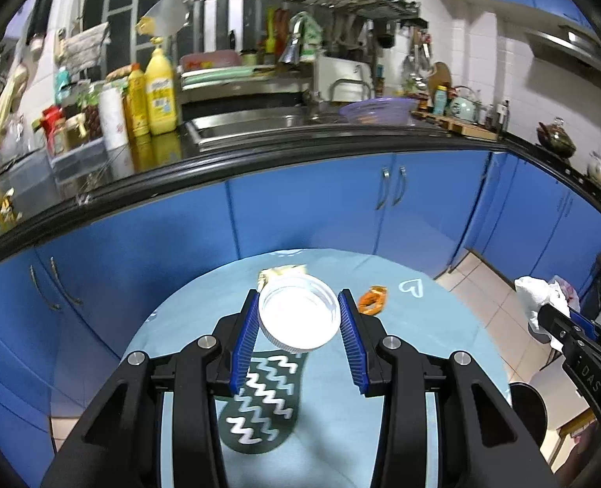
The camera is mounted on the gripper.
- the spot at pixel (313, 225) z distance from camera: 19 in.
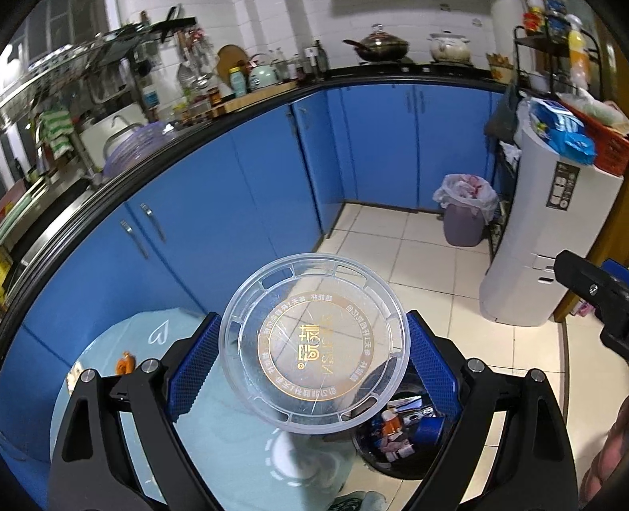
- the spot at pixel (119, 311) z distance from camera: 17 in.
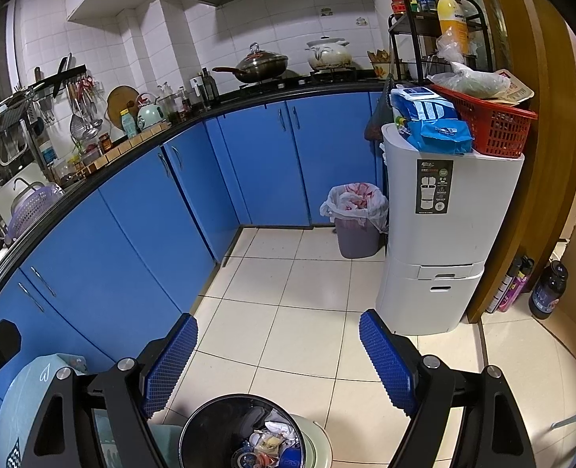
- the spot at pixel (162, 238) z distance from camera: 36 in.
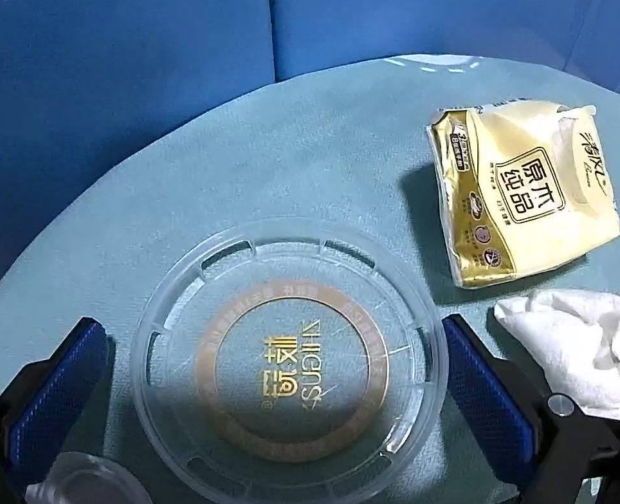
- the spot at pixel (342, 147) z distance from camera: 6 in.
